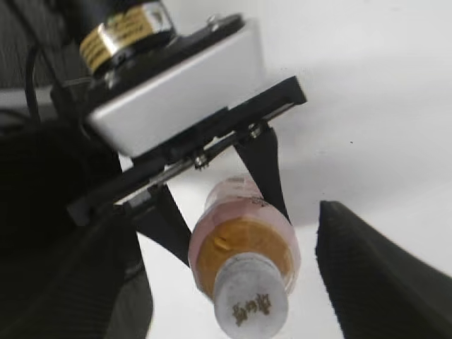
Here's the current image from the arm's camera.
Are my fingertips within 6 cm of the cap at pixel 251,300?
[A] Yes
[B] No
A

